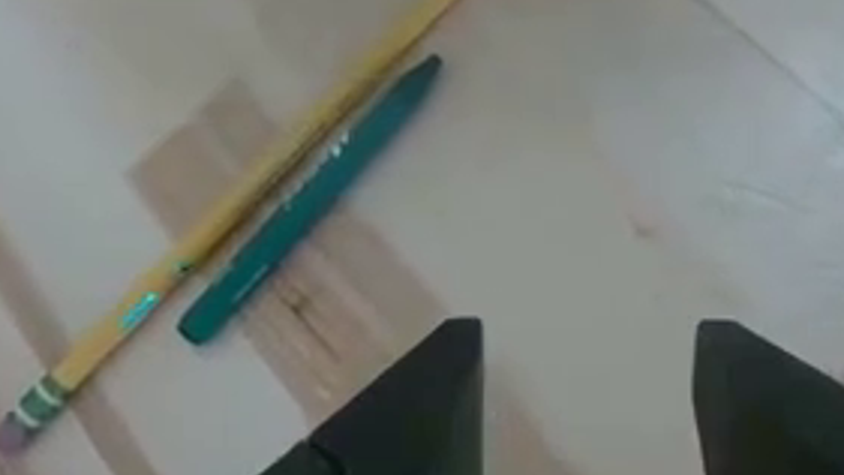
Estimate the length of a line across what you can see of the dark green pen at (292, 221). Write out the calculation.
Real size ≈ 8.9 cm
Opposite edges: (188, 341), (435, 58)
Size in the image = √((435 - 188)² + (341 - 58)²) = 376 px
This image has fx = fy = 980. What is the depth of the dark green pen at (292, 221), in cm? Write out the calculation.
Depth = focal length · real size / size in the image = 980 · 8.9 / 376 = 23.2 cm
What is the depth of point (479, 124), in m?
0.235
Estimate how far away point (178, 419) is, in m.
0.229
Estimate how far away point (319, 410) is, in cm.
22.4
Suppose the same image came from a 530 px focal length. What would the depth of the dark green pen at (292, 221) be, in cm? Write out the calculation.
Depth = focal length · real size / size in the image = 530 · 8.9 / 376 = 12.5 cm
